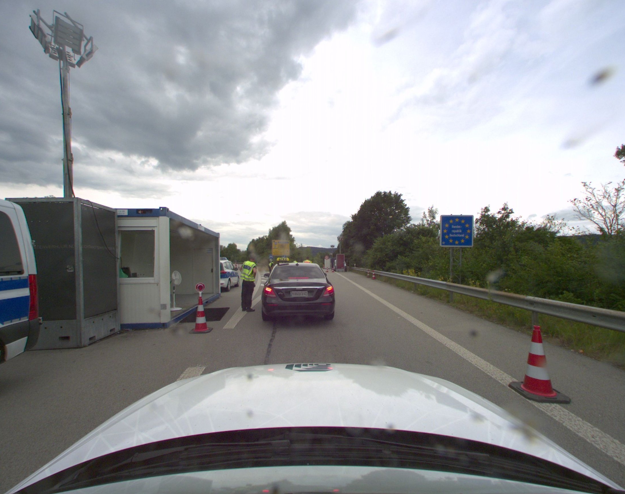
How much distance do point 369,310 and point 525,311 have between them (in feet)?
12.3

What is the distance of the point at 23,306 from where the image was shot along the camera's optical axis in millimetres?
3274

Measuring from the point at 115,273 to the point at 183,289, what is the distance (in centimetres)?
633

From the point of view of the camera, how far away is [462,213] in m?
13.7

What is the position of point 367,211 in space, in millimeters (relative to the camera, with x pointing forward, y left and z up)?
(41977, -8292, 5264)

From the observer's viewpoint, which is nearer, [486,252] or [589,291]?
[589,291]

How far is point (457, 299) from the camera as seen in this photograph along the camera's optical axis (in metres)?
9.82

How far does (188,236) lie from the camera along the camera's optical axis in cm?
1213

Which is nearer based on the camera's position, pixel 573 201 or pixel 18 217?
pixel 18 217

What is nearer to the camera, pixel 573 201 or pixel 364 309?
pixel 364 309

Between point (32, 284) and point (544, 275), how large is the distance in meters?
11.4

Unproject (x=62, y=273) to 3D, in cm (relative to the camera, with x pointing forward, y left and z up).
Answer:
(487, 453, -47)

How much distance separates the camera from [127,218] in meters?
6.33

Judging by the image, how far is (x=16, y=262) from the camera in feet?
10.3

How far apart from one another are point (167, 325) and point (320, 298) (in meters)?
3.61

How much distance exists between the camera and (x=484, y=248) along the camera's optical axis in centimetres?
1363

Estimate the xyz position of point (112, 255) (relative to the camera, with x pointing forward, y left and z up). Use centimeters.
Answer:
(597, 441, -18)

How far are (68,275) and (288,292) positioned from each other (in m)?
4.14

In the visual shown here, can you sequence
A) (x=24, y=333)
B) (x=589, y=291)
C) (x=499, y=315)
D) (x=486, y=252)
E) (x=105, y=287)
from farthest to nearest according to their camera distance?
(x=486, y=252) > (x=589, y=291) > (x=499, y=315) > (x=105, y=287) > (x=24, y=333)

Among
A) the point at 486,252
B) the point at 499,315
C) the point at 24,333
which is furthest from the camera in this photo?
the point at 486,252

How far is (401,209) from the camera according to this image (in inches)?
1659

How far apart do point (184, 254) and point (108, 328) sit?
6.65 metres

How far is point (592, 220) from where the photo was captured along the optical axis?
9.97 metres
